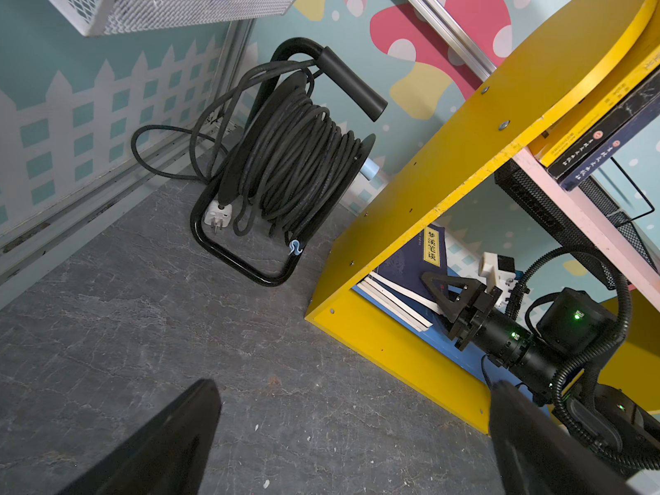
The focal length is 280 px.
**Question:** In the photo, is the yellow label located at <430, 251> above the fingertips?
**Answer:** yes

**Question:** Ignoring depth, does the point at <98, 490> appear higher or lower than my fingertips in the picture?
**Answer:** lower

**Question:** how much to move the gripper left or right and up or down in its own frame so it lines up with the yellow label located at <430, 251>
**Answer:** 13.9 cm right / 14.6 cm down

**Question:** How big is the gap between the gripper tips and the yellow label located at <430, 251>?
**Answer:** roughly 41.1 cm

